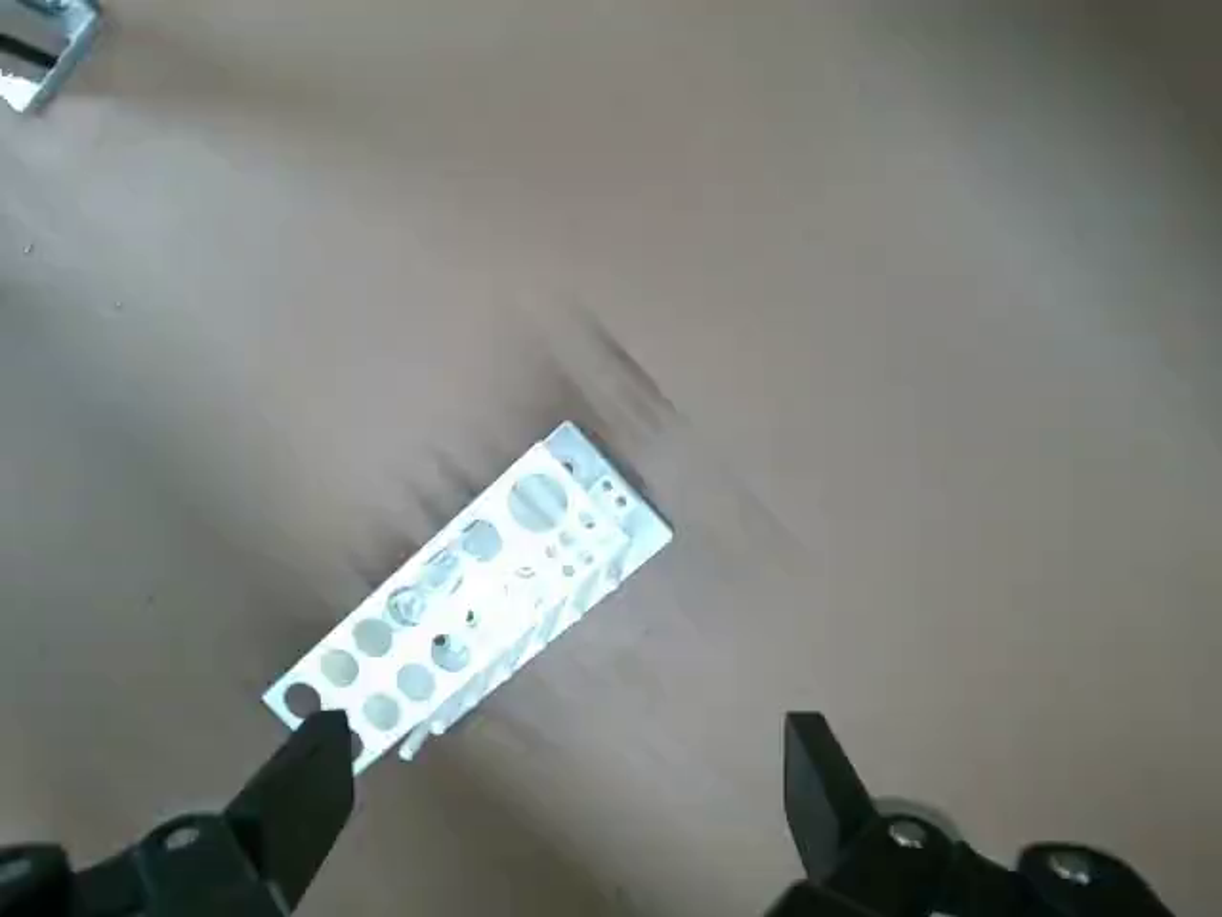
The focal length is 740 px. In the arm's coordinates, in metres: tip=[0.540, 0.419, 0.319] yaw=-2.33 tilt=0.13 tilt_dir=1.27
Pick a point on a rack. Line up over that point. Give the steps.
Rack: pixel (470, 583)
Spot straight below the gripper: (661, 462)
Offset right in the picture ≈ -0.093 m
Offset up in the picture ≈ -0.048 m
Picture right, in the arm's axes = (cos(yaw), sin(yaw)) = (cos(-2.33), sin(-2.33)) = (-0.688, -0.725)
Picture up, in the arm's axes = (-sin(yaw), cos(yaw)) = (0.725, -0.688)
Move = offset right · picture right + offset up · picture up = -0.093 · (-0.688, -0.725) + (-0.048) · (0.725, -0.688) = (0.029, 0.100) m
Goal = tip + move = (0.540, 0.419) + (0.029, 0.100) = (0.569, 0.519) m
Length of the move = √(0.029² + 0.100²) = 0.104 m
Already lined up (within 0.02 m)? 0.104 ≥ 0.02, so no
